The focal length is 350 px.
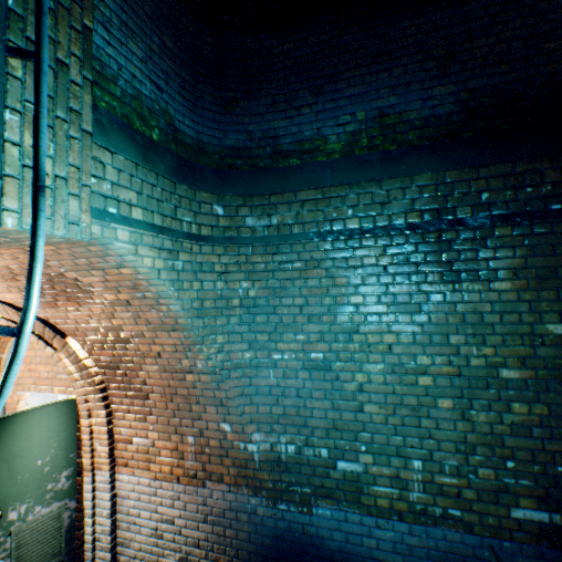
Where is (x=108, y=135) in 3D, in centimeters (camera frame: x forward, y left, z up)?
(243, 124, 105)

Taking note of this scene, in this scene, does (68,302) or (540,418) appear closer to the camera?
(540,418)

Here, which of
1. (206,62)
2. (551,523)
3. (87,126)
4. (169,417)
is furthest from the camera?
(169,417)

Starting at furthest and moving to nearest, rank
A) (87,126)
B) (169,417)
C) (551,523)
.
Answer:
(169,417), (551,523), (87,126)

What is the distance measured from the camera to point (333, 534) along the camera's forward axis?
355cm

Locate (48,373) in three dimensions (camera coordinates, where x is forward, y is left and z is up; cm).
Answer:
(483, 324, -127)

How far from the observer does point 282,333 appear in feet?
12.2

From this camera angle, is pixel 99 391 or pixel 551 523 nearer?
pixel 551 523

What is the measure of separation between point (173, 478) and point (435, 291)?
3467 millimetres

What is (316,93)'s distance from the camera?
12.0 ft

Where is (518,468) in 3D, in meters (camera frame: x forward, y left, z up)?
(3.11, -1.95, -1.54)

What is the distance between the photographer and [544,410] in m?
3.06

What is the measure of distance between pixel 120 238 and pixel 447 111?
3.11 metres

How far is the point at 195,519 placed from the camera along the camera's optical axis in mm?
3982

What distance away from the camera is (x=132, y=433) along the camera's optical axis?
4.20m

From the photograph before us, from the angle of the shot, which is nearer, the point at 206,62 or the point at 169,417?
the point at 206,62

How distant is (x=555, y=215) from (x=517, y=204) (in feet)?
0.94

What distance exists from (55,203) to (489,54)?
3761mm

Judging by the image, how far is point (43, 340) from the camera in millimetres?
3937

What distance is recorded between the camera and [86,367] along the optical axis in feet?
13.3

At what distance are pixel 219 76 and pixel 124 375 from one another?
11.6ft

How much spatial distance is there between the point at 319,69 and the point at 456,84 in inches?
52.9

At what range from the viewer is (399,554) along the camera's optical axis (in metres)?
3.37
